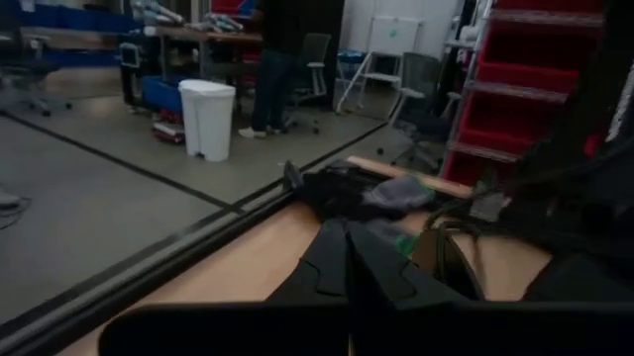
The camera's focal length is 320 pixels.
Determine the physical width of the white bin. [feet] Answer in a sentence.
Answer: My estimate is 1.3 ft.
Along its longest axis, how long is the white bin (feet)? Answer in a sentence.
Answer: That's around 2.0 ft.
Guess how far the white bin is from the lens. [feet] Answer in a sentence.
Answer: It's about 8.0 ft away.
